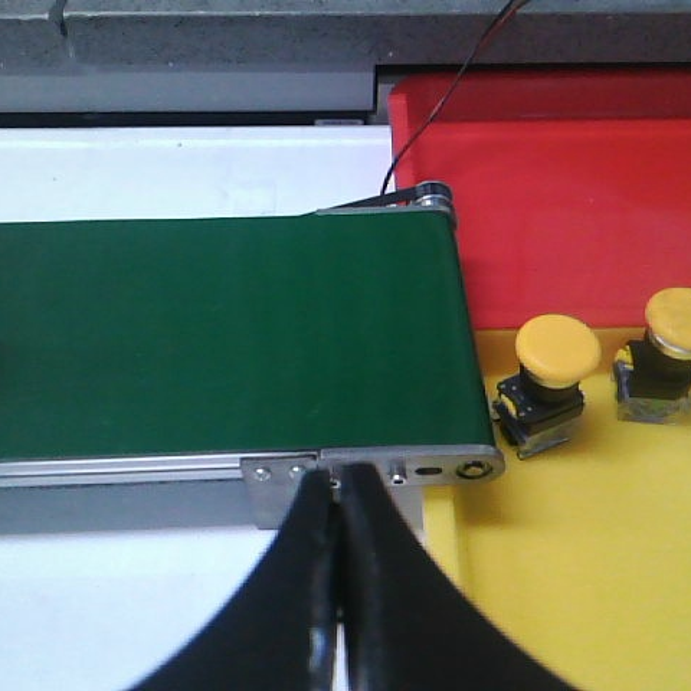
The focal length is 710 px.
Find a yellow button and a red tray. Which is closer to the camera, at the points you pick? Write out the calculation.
Yellow button: pixel (557, 346), depth ≈ 32.6 cm
Red tray: pixel (608, 186), depth ≈ 51.0 cm
Depths: 32.6 < 51.0
Answer: yellow button
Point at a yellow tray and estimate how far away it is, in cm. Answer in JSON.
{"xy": [634, 553], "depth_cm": 34.0}
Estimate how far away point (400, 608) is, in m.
0.073
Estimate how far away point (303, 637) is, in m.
0.068
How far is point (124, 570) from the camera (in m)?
0.341
